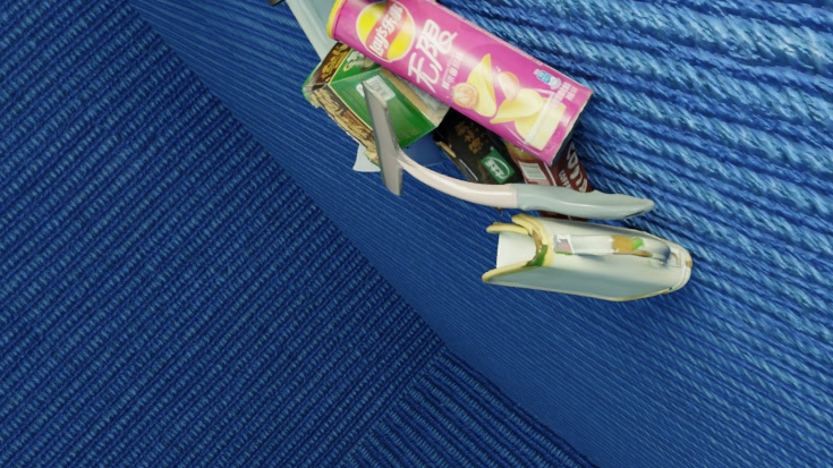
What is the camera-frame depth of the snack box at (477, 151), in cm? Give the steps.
Edges: (449, 111), (510, 183)
Actual span across the view ≈ 9.7 cm
Apparent span = √((510 − 449)² + (183 − 111)²) = 94 px
Focal length ≈ 1040 px
Depth = focal length × actual span ÷ apparent span = 1040 × 9.7 ÷ 94 = 107.3 cm
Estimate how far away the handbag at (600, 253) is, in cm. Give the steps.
Edges: (497, 247), (690, 274)
Actual span across the view ≈ 17.3 cm
Apparent span = √((690 − 497)² + (274 − 247)²) = 195 px
Depth = focal length × actual span ÷ apparent span = 1040 × 17.3 ÷ 195 = 92.3 cm
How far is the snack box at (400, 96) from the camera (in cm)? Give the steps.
Edges: (319, 64), (429, 137)
Actual span across the view ≈ 12.4 cm
Apparent span = √((429 − 319)² + (137 − 64)²) = 132 px
Depth = focal length × actual span ÷ apparent span = 1040 × 12.4 ÷ 132 = 97.7 cm
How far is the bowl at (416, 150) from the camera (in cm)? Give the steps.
Edges: (352, 167), (444, 154)
Actual span across the view ≈ 11.9 cm
Apparent span = √((444 − 352)² + (167 − 154)²) = 93 px
Depth = focal length × actual span ÷ apparent span = 1040 × 11.9 ÷ 93 = 133.1 cm
